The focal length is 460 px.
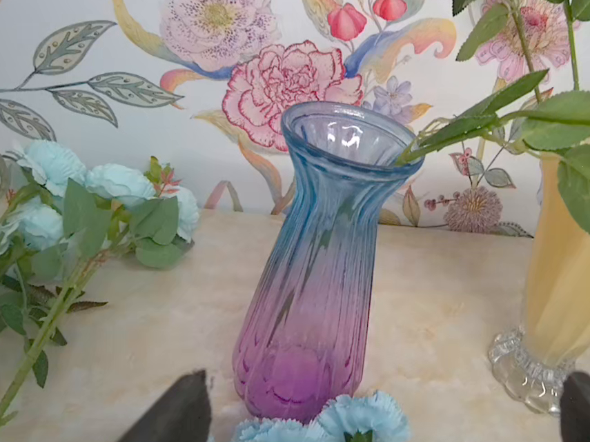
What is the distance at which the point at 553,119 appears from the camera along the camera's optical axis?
21.9 centimetres

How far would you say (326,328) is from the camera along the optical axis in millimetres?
344

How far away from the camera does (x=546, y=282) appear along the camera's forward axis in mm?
381

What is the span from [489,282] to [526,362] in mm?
133

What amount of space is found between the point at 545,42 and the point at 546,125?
1.288 feet

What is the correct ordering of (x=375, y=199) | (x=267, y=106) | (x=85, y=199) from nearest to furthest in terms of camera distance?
(x=375, y=199) < (x=85, y=199) < (x=267, y=106)

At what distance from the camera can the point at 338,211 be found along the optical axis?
301mm

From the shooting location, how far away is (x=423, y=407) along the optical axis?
0.418m

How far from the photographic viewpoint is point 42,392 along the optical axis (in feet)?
1.301

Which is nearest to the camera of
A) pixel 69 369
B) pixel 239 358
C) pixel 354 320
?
pixel 354 320

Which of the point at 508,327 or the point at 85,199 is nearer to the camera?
the point at 85,199

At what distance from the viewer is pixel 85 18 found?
1.609 feet

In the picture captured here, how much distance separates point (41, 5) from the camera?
0.483m

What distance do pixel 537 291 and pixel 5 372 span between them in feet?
1.380

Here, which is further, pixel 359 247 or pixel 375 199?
pixel 359 247

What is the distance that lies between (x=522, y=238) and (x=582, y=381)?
646mm

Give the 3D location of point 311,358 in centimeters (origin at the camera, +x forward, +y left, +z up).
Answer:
(35.4, -1.6, -8.9)

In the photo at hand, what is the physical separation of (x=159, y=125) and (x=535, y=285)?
1.398 ft

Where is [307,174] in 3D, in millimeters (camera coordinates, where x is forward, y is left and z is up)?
(295, -9, 28)

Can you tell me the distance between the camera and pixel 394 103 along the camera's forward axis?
1.819ft

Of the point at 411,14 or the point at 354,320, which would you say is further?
the point at 411,14

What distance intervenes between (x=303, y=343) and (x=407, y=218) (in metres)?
0.344

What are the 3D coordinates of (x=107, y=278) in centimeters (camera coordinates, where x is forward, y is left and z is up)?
(49.3, 16.8, -4.5)
